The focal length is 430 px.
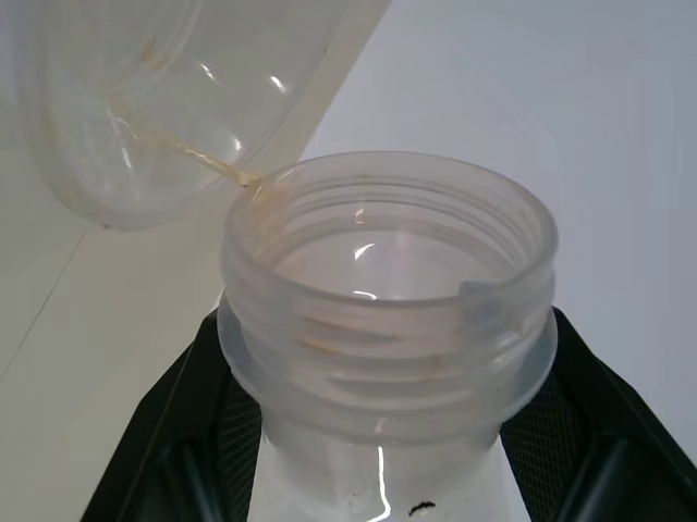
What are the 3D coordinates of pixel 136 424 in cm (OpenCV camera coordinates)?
(-3.0, 2.4, 6.3)

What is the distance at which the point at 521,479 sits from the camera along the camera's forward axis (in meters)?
0.07

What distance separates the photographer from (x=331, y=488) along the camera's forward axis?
0.276 feet

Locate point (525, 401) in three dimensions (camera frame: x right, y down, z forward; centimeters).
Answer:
(3.0, 2.4, 7.1)

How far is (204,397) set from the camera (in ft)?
0.21

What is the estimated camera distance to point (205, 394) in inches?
2.50

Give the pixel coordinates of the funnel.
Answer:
(163,98)

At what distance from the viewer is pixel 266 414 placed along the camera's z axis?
73mm

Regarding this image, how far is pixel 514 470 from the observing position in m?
0.08

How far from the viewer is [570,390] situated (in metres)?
0.07

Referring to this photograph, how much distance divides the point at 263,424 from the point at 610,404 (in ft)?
0.19

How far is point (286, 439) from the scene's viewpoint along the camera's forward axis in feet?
0.25
